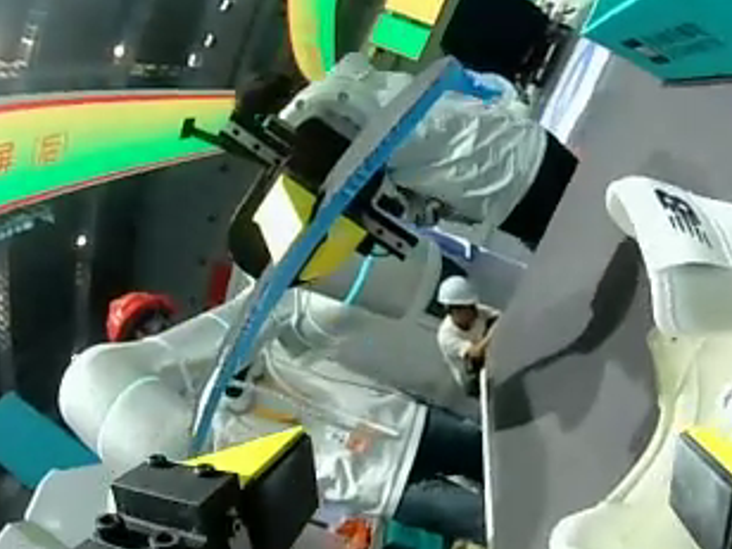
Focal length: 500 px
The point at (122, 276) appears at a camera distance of 7041 mm.
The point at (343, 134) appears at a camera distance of 315 mm.
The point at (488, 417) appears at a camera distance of 843 mm.
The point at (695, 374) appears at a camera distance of 181 mm.
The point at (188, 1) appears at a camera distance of 5679 mm.
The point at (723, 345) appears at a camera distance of 176 mm.
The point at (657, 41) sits 424 mm from the camera.
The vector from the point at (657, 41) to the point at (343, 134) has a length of 365 mm.
